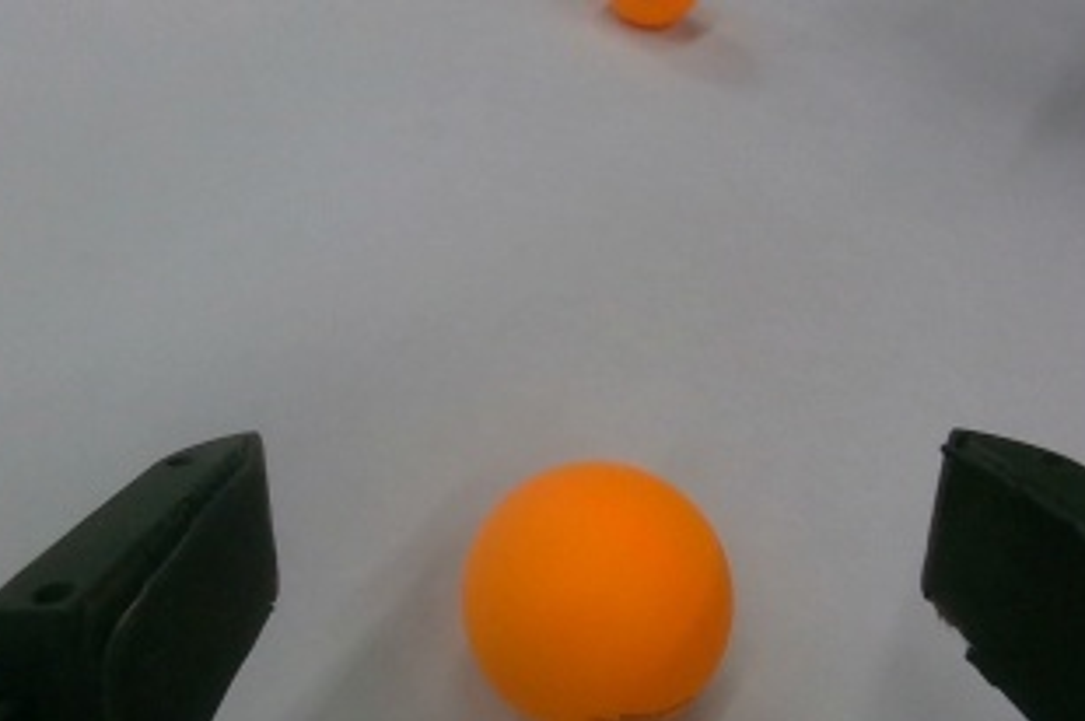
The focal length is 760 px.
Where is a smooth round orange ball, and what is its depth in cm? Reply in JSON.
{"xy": [596, 568], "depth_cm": 10.1}
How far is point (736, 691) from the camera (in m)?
0.13
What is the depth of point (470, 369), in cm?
17.0
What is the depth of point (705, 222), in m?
0.21
